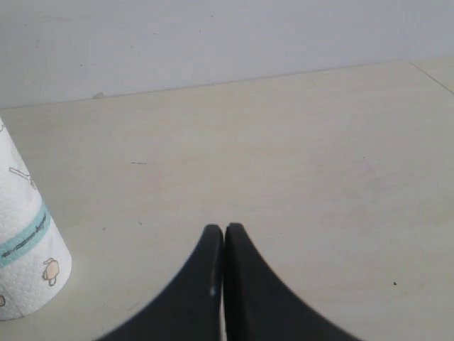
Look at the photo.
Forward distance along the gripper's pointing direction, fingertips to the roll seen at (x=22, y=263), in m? 0.138 m or so.
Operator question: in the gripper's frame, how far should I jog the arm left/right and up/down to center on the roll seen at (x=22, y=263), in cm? Shift 16.3 cm left and 10.9 cm down.
